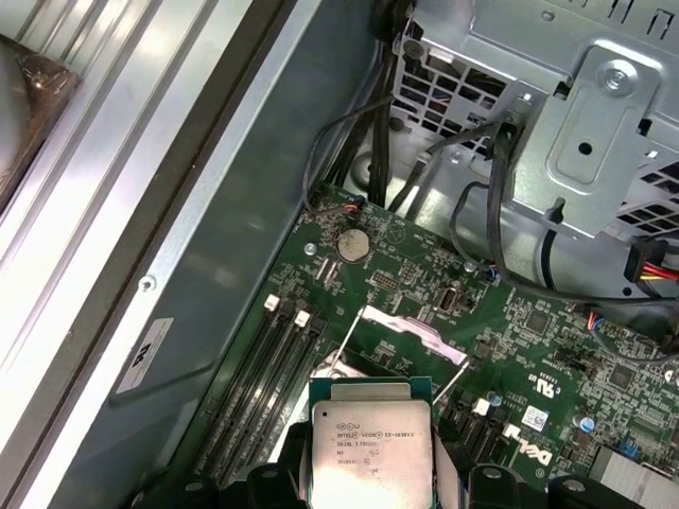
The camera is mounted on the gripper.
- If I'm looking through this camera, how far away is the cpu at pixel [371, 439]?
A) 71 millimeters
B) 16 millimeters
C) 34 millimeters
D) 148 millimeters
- D
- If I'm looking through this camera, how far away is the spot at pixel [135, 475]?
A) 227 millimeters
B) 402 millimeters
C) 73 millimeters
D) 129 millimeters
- A
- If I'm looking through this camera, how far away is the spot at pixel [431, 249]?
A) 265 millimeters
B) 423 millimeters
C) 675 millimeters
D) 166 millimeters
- A
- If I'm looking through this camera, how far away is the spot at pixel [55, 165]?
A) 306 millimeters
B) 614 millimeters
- A
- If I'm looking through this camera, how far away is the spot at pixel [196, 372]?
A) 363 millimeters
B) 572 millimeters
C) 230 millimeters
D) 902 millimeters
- C
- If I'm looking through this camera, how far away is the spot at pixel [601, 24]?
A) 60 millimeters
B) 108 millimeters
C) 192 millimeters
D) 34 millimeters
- C
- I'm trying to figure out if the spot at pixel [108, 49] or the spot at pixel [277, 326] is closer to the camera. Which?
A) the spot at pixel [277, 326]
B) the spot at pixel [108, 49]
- A
